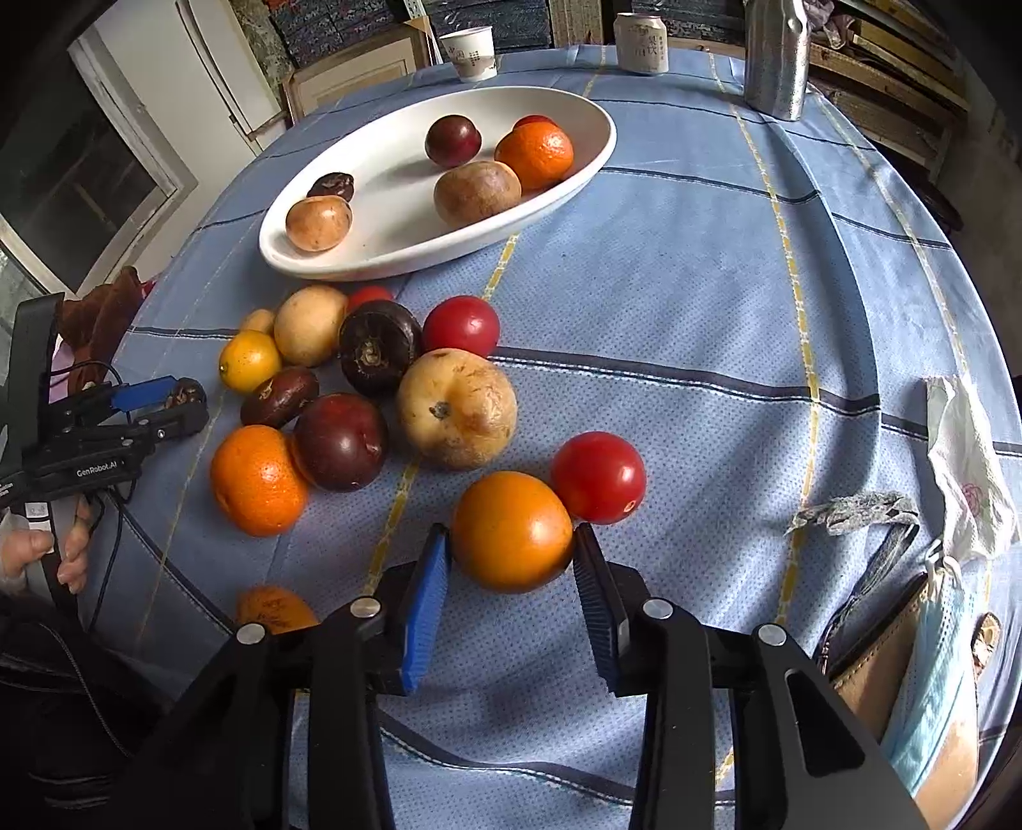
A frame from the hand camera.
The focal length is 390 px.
**Of the two, the white oval plate and the red tomato at (598, 471), which is closest to the camera?
(a) the red tomato
(b) the white oval plate**
a

**Tell me the width of the red tomato at (598, 471) in the real world.
(a) 2.5 in
(b) 1.2 in**
b

